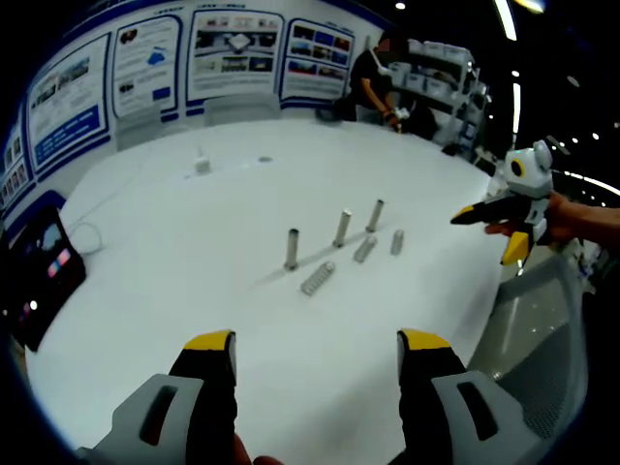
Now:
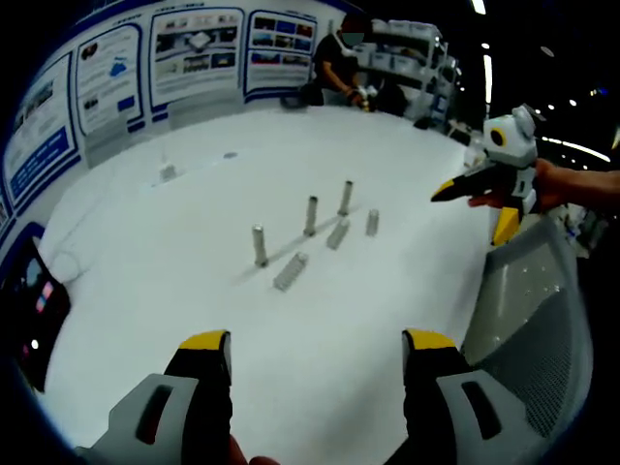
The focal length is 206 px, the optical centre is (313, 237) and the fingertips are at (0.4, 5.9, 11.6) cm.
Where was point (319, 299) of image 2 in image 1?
[341, 308]
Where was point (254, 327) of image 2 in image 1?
[275, 328]
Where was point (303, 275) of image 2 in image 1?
[329, 284]
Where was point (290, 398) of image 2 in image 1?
[301, 401]
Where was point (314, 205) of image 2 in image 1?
[346, 220]
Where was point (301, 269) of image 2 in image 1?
[327, 278]
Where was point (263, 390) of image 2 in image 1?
[275, 391]
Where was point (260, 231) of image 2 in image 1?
[296, 232]
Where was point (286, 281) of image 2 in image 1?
[312, 287]
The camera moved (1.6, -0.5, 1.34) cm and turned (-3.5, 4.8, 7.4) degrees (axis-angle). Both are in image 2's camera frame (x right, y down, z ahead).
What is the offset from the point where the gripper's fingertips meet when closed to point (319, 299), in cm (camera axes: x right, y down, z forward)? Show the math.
In image 1: (341, 308)
Lens distortion: too large to triangulate
Depth by eye: about 21.4 cm
Right of the camera: about 0.6 cm
Down from the camera: about 6.7 cm
Offset = (right, down, depth) - fingertips = (0.6, 6.7, 21.4) - (0.4, 5.9, 11.6) = (0.2, 0.8, 9.8) cm
Between the fingers? no
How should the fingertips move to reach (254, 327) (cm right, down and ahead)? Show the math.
In image 1: (275, 328)
Lens distortion: too large to triangulate
Depth by eye: about 18.3 cm
Right of the camera: about -5.8 cm
Down from the camera: about 8.9 cm
Offset = (right, down, depth) - fingertips = (-5.8, 8.9, 18.3) - (0.4, 5.9, 11.6) = (-6.2, 3.0, 6.7) cm
Between the fingers? no
